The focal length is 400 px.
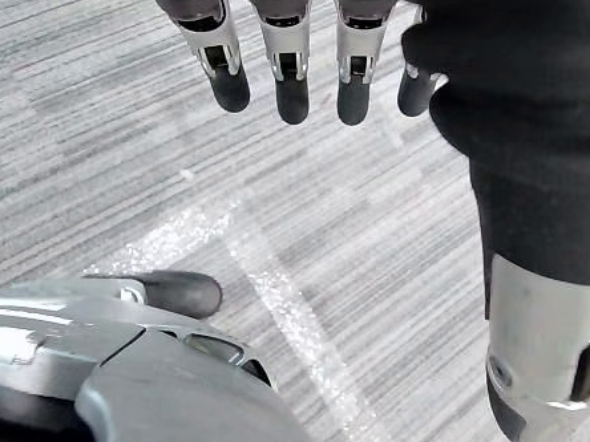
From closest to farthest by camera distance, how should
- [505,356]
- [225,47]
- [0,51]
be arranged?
1. [505,356]
2. [225,47]
3. [0,51]

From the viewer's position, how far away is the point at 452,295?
24.53 inches

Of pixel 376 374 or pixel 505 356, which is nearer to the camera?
pixel 505 356

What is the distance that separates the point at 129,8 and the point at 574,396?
641mm

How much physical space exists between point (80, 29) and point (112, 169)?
7.31 inches

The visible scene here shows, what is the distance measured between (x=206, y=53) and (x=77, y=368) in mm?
134

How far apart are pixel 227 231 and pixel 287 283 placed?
110 mm

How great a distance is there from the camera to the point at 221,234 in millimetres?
560

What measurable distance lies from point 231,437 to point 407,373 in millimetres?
523

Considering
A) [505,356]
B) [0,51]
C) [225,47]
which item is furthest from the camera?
[0,51]

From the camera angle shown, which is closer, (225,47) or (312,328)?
(225,47)

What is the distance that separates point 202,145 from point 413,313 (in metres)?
0.398

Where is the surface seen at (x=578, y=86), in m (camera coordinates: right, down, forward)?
(0.035, -0.017, 0.047)

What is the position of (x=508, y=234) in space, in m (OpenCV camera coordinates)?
(0.037, 0.002, 0.067)

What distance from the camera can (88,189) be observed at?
535 millimetres

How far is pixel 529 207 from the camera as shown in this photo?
61mm

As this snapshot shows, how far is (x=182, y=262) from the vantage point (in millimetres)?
548

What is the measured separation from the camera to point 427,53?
0.203ft

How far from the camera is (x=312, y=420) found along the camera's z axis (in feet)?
1.864

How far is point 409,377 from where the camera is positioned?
600 mm

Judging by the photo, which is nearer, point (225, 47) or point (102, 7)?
point (225, 47)

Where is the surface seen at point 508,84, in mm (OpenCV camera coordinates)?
(29, -19, 52)

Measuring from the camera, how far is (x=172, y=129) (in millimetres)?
557
